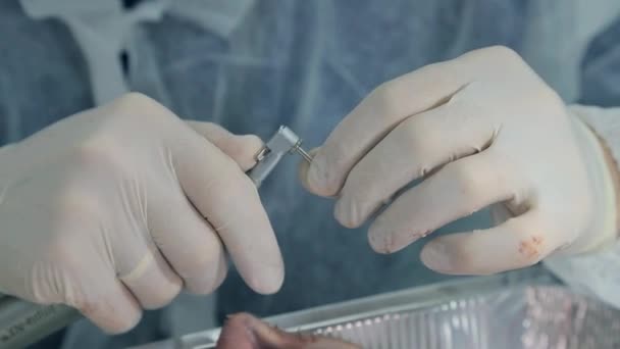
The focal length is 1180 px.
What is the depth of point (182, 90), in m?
0.693
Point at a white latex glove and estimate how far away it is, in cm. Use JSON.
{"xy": [467, 166], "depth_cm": 57.8}
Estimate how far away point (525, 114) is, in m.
0.605
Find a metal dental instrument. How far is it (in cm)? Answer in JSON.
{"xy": [276, 153], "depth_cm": 58.5}
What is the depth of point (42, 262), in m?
0.569
